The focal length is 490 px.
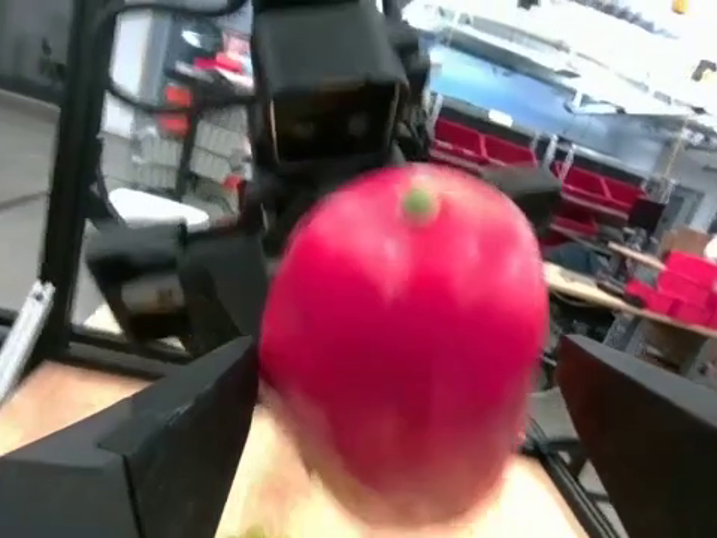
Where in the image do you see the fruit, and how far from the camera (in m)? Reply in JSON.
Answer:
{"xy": [402, 344], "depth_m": 0.078}

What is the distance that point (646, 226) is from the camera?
435.0 centimetres

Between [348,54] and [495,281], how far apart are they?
0.348 feet

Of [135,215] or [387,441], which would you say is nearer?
[387,441]

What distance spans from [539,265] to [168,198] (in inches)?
104.91

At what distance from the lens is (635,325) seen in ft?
9.844

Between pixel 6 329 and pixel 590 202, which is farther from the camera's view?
pixel 590 202

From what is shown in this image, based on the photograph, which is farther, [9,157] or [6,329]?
[9,157]

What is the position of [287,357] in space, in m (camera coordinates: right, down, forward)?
(-0.013, 0.016, 0.089)

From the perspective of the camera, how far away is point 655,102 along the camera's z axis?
4763 mm

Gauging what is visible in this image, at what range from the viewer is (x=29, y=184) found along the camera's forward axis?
12.373 ft

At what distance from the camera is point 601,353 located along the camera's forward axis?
0.092 metres

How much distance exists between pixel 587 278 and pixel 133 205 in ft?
8.651

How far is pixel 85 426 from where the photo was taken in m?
0.065

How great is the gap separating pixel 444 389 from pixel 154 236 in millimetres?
126

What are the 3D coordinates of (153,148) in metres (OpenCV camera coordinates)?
(-1.043, -0.611, 2.450)

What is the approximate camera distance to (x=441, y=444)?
0.084 metres

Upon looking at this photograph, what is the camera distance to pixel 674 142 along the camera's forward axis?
4810 millimetres
